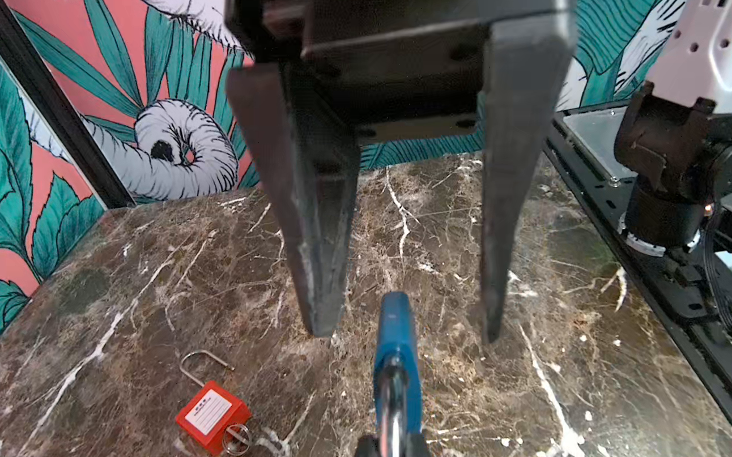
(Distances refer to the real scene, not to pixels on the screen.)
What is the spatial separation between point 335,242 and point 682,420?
0.978ft

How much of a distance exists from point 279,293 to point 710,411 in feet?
1.31

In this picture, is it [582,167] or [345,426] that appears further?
[582,167]

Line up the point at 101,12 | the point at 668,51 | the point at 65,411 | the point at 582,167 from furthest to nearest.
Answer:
the point at 101,12 > the point at 582,167 > the point at 65,411 > the point at 668,51

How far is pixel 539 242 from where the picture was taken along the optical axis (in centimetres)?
41.8

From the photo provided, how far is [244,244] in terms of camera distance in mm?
525

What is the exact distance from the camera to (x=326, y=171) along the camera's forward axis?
13.9 cm

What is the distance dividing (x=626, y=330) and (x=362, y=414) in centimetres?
24.0

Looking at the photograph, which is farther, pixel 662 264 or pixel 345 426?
pixel 662 264

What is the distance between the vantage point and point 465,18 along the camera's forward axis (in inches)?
3.61

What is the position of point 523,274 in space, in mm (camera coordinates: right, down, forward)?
(166, 45, 389)

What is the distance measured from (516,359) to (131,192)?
714mm

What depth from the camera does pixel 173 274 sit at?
1.651 feet

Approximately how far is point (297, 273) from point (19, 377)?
1.572ft

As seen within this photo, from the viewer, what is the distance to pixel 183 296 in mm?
469

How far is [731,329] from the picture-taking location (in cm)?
29.3

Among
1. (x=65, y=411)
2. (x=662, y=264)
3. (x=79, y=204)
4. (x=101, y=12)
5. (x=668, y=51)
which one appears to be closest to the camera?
(x=668, y=51)

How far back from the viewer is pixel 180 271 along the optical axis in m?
0.51

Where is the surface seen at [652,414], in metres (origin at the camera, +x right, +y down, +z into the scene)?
(0.213, 0.130, 0.266)

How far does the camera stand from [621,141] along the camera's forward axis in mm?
329

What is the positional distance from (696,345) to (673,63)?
217 mm

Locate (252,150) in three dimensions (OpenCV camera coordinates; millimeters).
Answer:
(-32, -20, 111)

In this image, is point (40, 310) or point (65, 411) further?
point (40, 310)
